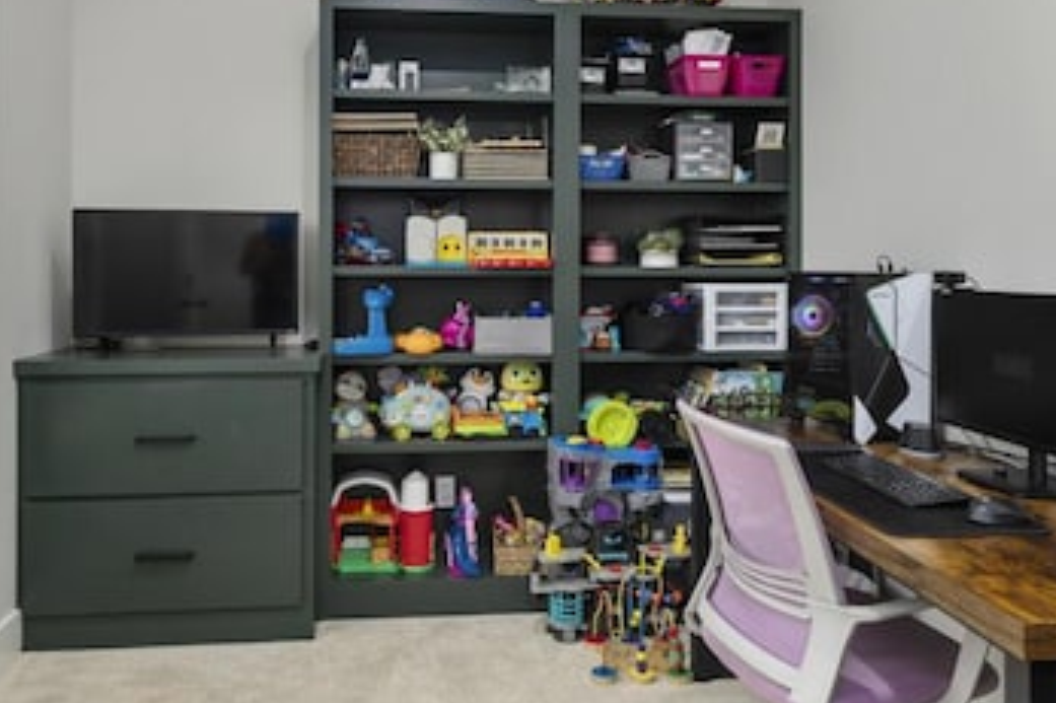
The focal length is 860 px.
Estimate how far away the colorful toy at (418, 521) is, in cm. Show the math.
Edge pixels: (416, 470), (416, 571)
True size ~ 35.6 cm
Apparent size = 571 - 470 = 101 px
Distance = focal length * true size / apparent size = 860 * 35.6 / 101 = 303.1 cm
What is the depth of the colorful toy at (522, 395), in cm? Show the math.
Edge pixels: (523, 361), (523, 437)
True size ~ 27.4 cm
Apparent size = 437 - 361 = 76 px
Distance = focal length * true size / apparent size = 860 * 27.4 / 76 = 310.1 cm
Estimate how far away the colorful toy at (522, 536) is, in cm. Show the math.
Edge pixels: (515, 496), (515, 576)
True size ~ 28.0 cm
Apparent size = 576 - 496 = 80 px
Distance = focal length * true size / apparent size = 860 * 28.0 / 80 = 301.0 cm
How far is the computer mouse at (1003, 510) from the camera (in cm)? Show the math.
Edge pixels: (966, 510), (1030, 518)
True size ~ 12.2 cm
Apparent size = sqrt((1030 - 966)**2 + (518 - 510)**2) = 64 px
Distance = focal length * true size / apparent size = 860 * 12.2 / 64 = 163.9 cm
